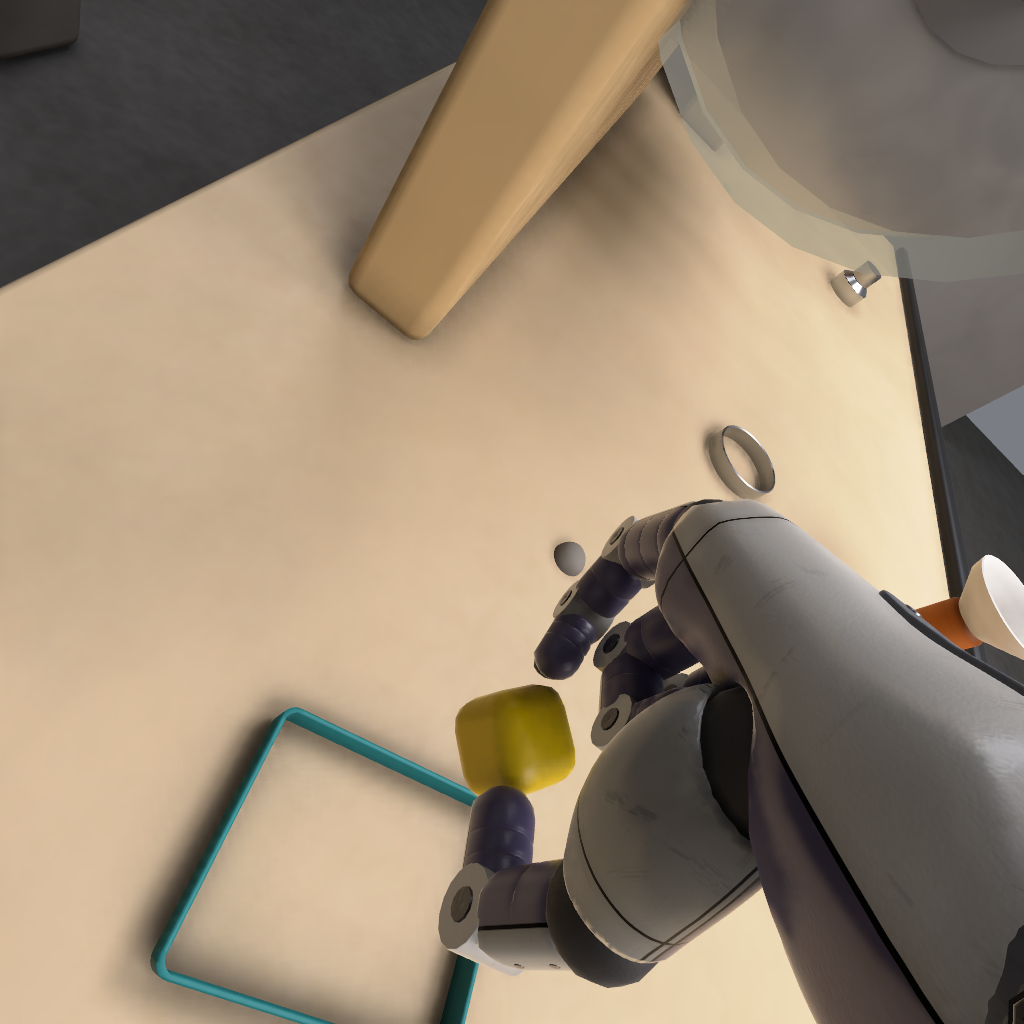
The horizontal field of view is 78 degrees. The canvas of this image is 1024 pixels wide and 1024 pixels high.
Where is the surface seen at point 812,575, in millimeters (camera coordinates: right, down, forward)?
(49, 10, 103)

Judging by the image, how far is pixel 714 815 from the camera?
0.09 metres

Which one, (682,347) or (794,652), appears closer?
(794,652)

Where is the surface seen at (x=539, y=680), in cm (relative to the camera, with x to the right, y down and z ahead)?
(2.0, 12.1, 45.0)

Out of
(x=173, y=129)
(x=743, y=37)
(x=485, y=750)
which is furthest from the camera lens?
(x=173, y=129)

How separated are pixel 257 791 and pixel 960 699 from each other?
332 millimetres

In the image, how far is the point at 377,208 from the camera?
582mm

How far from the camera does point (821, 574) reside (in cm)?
10.3

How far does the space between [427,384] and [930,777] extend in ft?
1.59

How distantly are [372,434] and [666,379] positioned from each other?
408mm

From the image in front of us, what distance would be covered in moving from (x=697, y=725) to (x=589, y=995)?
0.38 meters

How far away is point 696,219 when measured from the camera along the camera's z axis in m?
1.02

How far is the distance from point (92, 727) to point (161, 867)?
0.07 meters

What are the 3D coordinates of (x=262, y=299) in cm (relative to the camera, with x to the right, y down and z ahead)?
(-18.4, -15.6, 46.2)

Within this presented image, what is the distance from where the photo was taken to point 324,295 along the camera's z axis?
498mm

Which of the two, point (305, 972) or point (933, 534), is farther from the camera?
point (933, 534)

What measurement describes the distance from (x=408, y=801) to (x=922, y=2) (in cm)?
59.8

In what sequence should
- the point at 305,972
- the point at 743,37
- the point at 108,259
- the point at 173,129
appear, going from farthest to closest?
the point at 173,129
the point at 743,37
the point at 108,259
the point at 305,972

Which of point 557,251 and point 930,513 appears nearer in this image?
point 557,251

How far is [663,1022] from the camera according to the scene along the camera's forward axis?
1.275 ft

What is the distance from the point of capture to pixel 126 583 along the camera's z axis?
13.03 inches

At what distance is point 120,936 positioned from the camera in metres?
0.27

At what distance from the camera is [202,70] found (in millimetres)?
1785
